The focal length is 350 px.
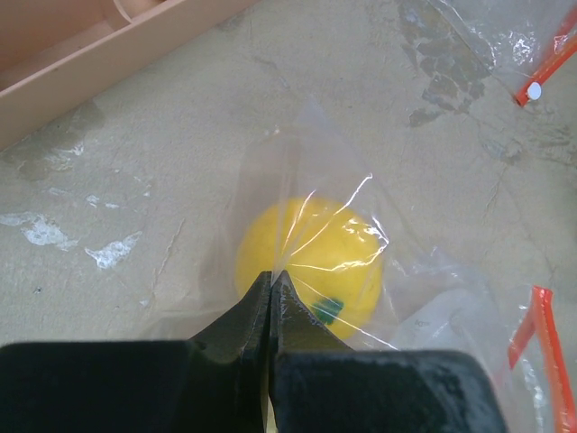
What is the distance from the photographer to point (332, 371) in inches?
1.24

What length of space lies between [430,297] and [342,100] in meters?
0.163

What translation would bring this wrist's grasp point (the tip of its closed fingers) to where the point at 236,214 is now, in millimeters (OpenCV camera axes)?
(-28, -28, 80)

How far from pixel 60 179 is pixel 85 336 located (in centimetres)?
9.0

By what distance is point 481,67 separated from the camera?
1.024 ft

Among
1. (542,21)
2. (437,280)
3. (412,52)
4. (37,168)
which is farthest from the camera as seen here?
(542,21)

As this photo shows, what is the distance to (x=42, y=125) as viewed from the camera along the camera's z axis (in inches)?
7.84

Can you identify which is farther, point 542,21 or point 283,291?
point 542,21

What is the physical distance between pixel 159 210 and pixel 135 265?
35 mm

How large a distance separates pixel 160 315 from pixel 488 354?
0.810 ft

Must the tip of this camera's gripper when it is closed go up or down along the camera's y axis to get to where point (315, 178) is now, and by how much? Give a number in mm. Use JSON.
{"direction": "up", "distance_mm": 54}

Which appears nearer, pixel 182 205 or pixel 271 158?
pixel 182 205

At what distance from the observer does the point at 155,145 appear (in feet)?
0.716

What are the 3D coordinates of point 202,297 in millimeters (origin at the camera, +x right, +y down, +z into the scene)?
(-56, 48, 215)

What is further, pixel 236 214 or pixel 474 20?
pixel 474 20

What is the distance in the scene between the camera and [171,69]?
22.7 centimetres

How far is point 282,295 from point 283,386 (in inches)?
3.23

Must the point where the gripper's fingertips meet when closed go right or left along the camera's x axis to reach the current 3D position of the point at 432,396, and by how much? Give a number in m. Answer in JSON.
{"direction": "right", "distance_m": 0.020}

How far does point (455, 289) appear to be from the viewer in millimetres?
273

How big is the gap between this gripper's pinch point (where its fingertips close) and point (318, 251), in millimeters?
33

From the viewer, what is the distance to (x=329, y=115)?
258mm

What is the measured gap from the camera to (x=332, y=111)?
0.260 m

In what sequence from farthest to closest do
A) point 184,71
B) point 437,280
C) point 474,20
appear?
1. point 474,20
2. point 437,280
3. point 184,71

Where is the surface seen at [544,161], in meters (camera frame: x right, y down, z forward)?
(0.234, -0.054, 0.322)

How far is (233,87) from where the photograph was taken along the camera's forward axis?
0.239 meters

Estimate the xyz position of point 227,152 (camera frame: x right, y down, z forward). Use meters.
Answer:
(-0.043, -0.045, 0.232)

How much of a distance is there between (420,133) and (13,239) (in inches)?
11.14
